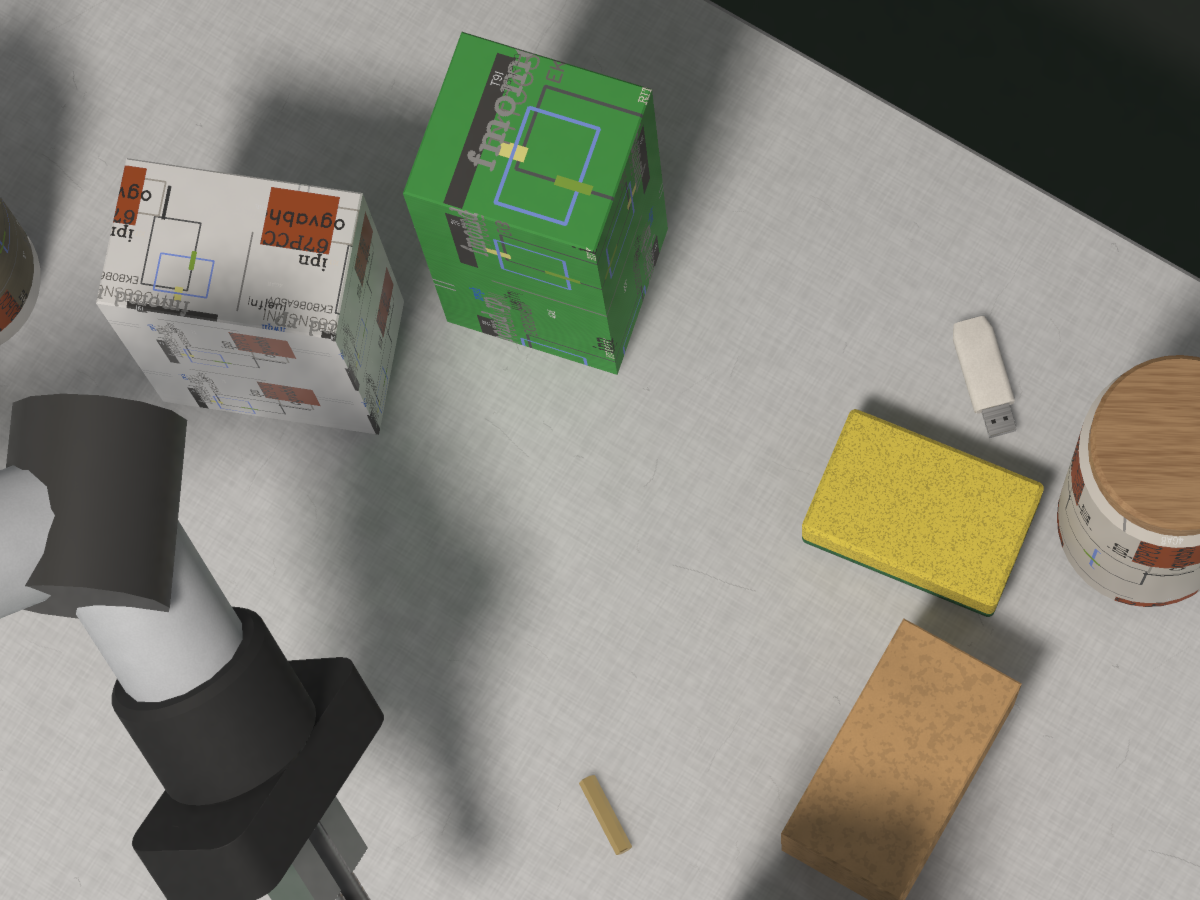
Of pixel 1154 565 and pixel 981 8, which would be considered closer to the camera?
pixel 1154 565

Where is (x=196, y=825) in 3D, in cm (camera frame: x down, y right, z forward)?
(13.5, -14.5, 130.6)

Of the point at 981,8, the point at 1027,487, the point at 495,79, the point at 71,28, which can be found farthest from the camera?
the point at 981,8

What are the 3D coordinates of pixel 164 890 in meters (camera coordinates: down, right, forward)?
(0.160, -0.158, 1.319)

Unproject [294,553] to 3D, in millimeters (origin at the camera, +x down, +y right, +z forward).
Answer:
(44, -131, 1557)

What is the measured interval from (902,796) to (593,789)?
0.449 feet

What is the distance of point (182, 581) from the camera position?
127.8 centimetres

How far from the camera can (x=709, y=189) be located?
1585mm

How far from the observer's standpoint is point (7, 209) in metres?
1.54

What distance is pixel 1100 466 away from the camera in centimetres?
139.8

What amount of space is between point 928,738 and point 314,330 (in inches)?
11.73

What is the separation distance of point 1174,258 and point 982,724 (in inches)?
30.05

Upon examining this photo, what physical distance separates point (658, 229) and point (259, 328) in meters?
0.21

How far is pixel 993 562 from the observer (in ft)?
4.96

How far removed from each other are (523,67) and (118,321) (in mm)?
193

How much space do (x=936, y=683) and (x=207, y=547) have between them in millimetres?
321

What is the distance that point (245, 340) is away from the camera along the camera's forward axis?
1440 millimetres

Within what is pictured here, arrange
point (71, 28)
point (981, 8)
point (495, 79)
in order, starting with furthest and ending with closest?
point (981, 8)
point (71, 28)
point (495, 79)

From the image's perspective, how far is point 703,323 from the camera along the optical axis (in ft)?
5.16

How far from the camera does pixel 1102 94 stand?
1992mm

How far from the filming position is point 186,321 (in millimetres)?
1426

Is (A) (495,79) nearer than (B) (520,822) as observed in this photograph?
Yes
